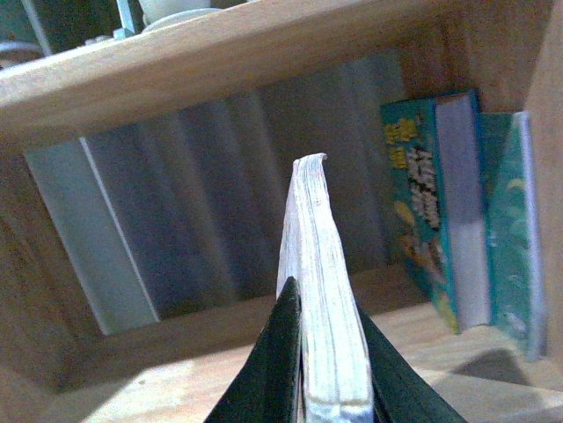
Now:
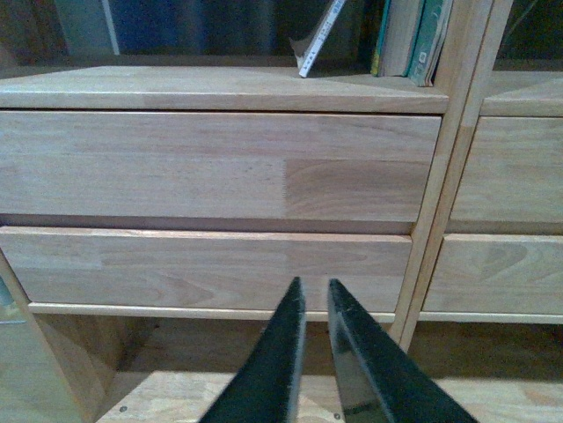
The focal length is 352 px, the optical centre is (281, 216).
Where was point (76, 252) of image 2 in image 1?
out of view
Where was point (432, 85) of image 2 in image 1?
[545, 357]
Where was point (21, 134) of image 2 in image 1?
out of view
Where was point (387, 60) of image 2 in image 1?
[465, 316]
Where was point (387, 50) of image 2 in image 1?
[463, 308]
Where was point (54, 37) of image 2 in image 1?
[94, 331]
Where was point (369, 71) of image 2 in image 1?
[442, 317]
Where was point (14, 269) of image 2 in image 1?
out of view
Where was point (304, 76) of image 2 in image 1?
hidden
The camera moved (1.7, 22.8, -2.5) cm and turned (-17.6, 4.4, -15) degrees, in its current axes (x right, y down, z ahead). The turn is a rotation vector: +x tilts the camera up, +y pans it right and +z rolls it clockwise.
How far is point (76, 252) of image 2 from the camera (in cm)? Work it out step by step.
In image 1: out of view, so can't triangulate
Depth ≈ 48.4 cm
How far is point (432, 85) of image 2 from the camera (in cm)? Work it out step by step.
In image 1: (545, 357)
Lens distortion: small
Corrected for the turn = (545, 357) rotated by (17.6, -4.4, 15) degrees = (458, 290)
Parallax in y = 290 - 85 = 205 px
Pixels from centre = 290 - 216 = 74 px
Depth = (focal length × move down - pixels from centre × move ahead) / parallax = (352 × 22.8 - 74 × (-2.5)) / 205 = (8025.6 - (-185)) / 205 = 8210.6 / 205 = 40.1 cm
